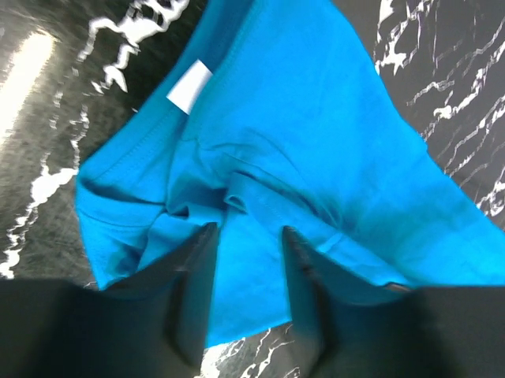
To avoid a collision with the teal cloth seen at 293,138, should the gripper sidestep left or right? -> left
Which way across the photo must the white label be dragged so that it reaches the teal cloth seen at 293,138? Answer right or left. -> right
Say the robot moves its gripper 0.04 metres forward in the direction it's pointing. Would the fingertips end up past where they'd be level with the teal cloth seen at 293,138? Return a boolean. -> false
